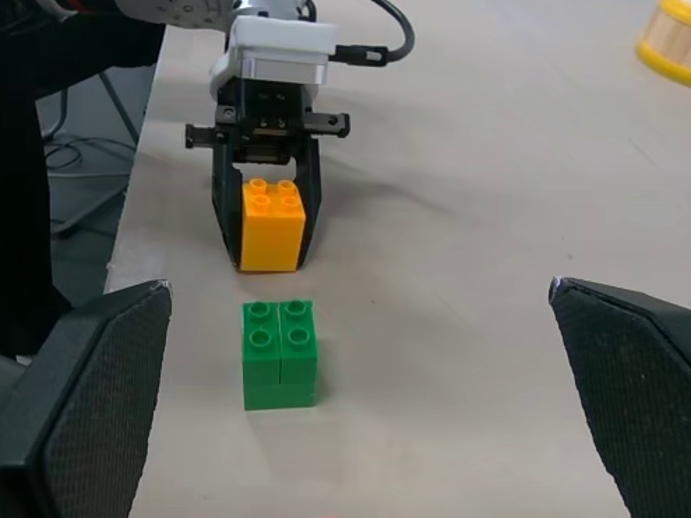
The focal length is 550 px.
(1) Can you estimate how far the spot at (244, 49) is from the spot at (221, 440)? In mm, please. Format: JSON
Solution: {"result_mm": 172}
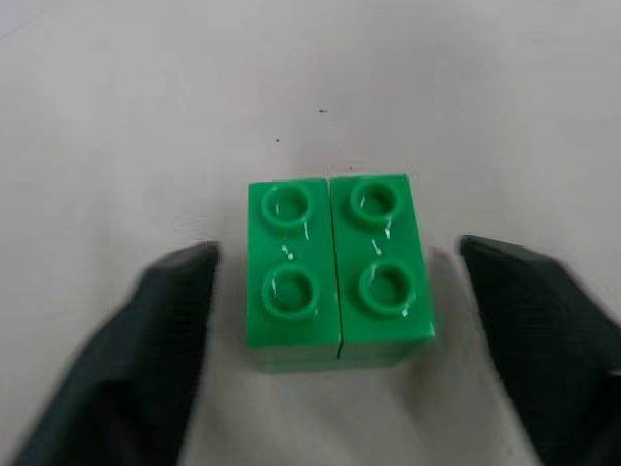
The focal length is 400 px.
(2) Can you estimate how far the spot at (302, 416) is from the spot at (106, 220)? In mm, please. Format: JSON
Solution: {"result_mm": 79}
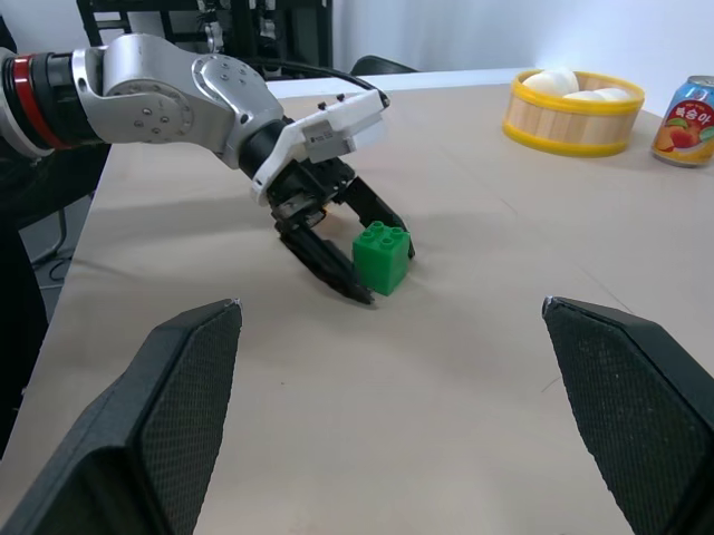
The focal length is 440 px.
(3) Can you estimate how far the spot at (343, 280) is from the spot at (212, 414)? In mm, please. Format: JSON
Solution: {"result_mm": 217}
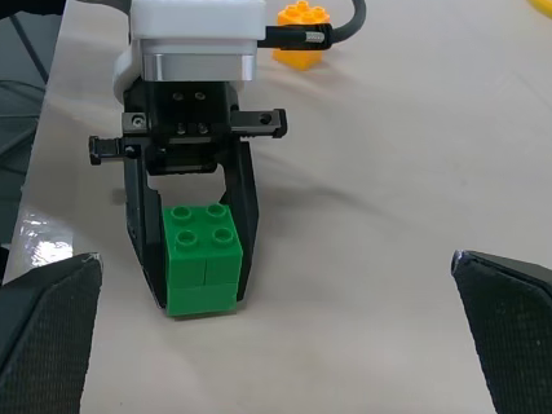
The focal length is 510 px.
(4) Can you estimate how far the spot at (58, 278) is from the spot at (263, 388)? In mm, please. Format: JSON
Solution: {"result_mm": 148}
